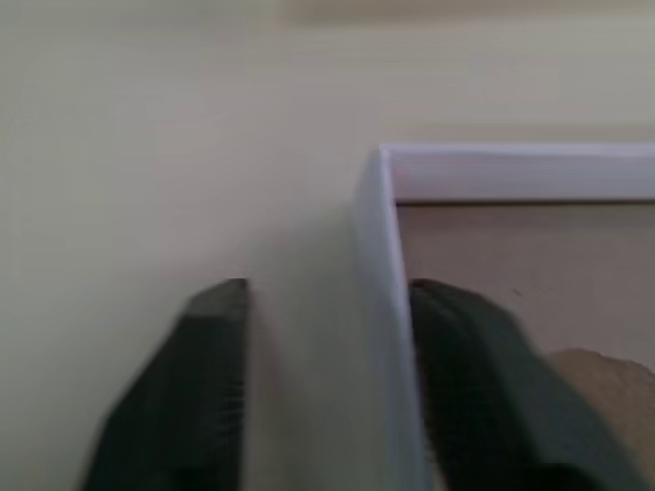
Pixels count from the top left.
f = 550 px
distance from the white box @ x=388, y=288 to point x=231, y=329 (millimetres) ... 27
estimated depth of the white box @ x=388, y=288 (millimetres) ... 89
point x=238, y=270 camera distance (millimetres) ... 105
